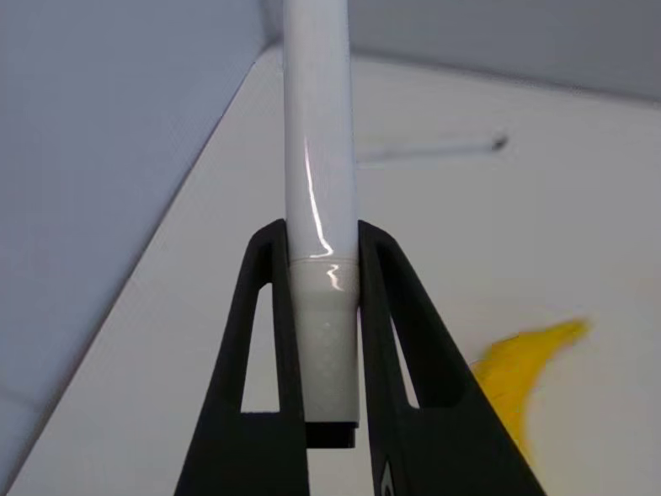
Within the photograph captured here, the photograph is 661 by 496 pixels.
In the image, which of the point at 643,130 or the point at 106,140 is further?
the point at 643,130

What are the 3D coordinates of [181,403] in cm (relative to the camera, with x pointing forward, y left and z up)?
(37.5, 10.6, -11.1)

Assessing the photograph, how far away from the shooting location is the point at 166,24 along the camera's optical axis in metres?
0.413

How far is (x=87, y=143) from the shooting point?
0.369 meters

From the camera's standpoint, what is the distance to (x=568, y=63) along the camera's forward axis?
0.464 m

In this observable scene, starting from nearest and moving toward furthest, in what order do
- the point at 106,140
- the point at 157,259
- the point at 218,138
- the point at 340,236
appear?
the point at 340,236
the point at 106,140
the point at 157,259
the point at 218,138

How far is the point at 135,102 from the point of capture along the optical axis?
1.319 feet

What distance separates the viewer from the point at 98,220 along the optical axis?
397 mm

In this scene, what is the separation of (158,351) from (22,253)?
0.119 m

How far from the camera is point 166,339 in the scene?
40.2 centimetres

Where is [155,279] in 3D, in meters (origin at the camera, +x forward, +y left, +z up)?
(0.430, 0.143, -0.025)

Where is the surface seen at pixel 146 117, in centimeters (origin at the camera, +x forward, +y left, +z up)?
(41.8, 14.5, 10.2)

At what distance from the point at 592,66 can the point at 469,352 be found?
0.260 metres

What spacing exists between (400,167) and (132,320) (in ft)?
0.828

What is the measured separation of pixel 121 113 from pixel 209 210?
0.108m

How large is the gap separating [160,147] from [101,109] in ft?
0.242

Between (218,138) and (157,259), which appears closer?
(157,259)

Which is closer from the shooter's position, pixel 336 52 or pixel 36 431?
pixel 336 52

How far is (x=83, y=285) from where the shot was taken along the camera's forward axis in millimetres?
396

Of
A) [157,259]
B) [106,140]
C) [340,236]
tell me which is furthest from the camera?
[157,259]

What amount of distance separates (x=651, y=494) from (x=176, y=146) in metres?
0.419

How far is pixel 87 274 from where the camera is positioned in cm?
39.7

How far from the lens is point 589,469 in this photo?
336mm
